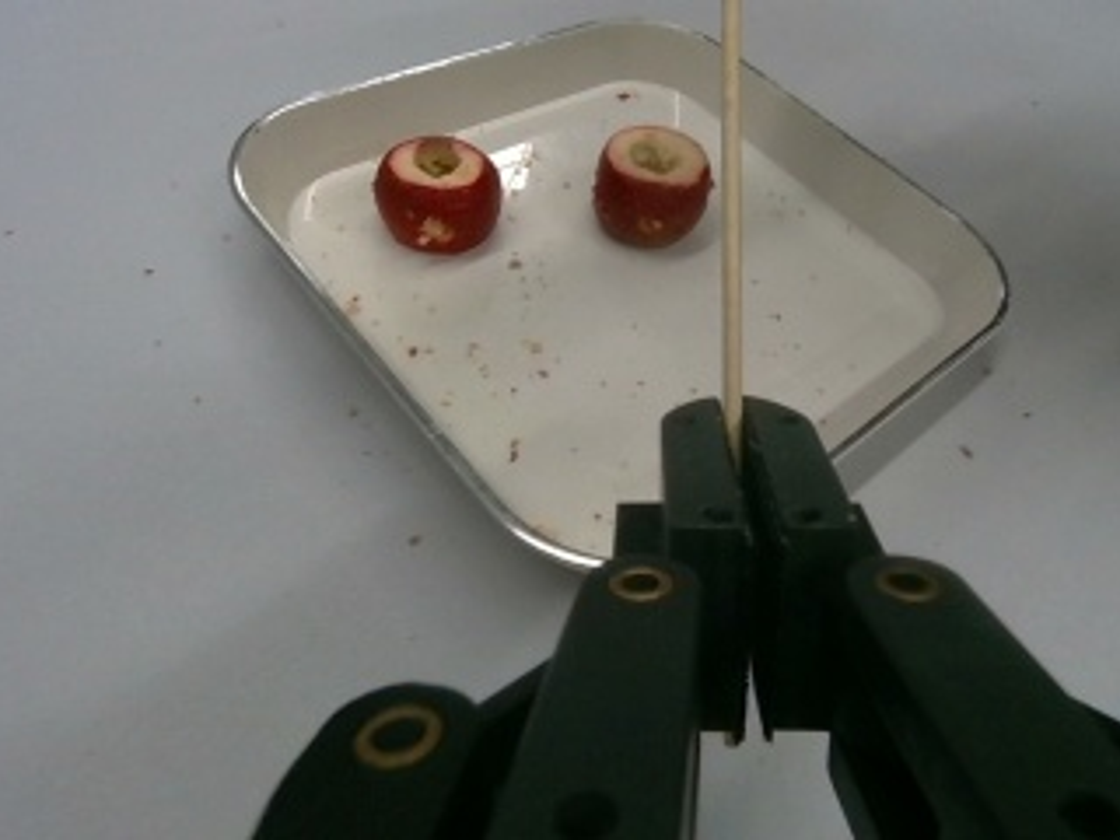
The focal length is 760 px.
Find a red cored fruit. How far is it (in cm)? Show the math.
Position in the image: (435, 183)
Endpoints: (376, 196), (498, 196)
Apparent size = 498 - 376 = 122 px
Physical size: about 2.8 cm
Distance = focal length * physical size / apparent size = 760 * 2.8 / 122 = 17.4 cm
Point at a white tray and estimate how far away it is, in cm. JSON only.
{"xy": [540, 341], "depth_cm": 17.4}
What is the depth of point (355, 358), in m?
0.167
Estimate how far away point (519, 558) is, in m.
0.146
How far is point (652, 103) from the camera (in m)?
0.241
